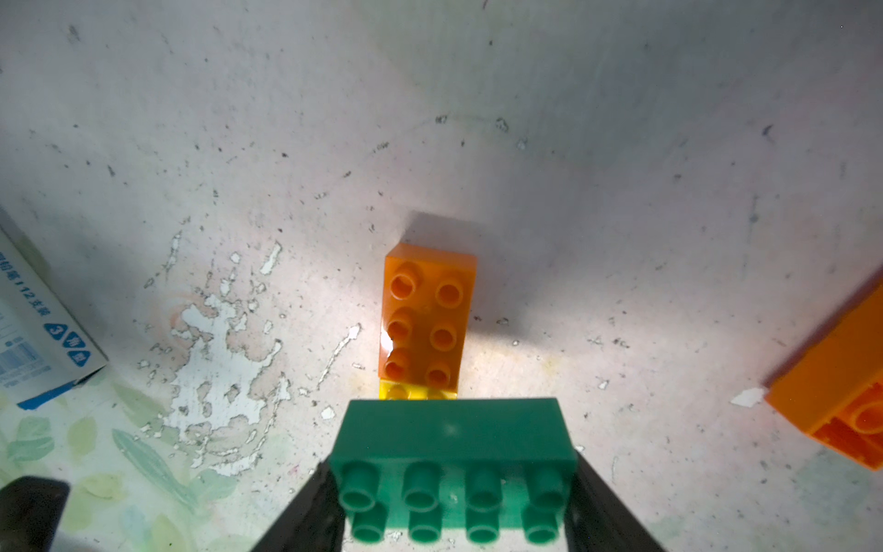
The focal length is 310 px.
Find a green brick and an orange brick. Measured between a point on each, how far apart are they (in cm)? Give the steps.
Green brick: pixel (433, 464), depth ≈ 7.5 cm
Orange brick: pixel (427, 277), depth ≈ 10.8 cm
Offset across the image ≈ 4.3 cm
Depth offset = 10.8 - 7.5 = 3.3 cm
Total distance = sqrt(offset across the image^2 + depth offset^2) = sqrt(4.3^2 + 3.3^2) = 5.4 cm
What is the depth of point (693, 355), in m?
0.131
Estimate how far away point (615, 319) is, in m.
0.130
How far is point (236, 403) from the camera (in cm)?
16.8
